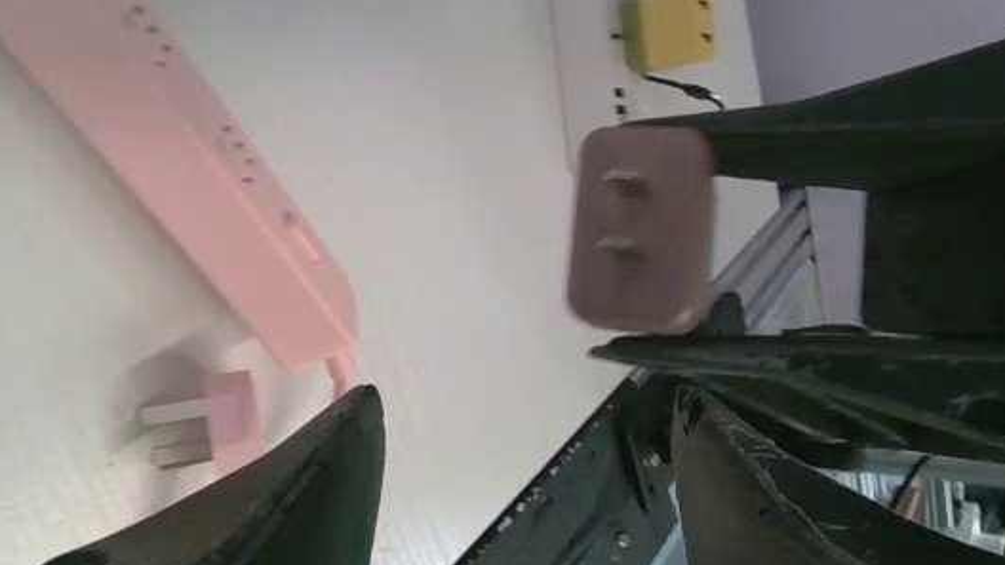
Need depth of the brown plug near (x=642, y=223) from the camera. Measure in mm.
About 164 millimetres.
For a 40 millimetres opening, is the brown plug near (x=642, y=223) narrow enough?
Yes.
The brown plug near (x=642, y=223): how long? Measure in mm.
About 42 millimetres.
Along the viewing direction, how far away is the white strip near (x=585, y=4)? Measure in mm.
About 452 millimetres.
